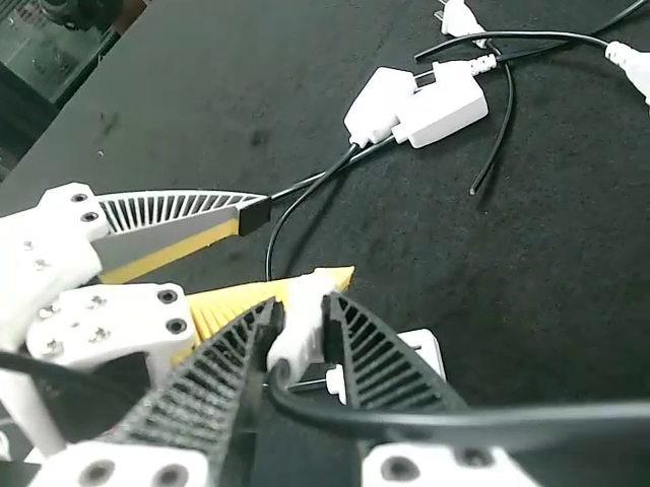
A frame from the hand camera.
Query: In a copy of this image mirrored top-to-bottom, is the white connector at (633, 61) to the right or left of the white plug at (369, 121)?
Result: Right
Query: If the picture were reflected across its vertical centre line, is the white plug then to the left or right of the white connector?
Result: Right
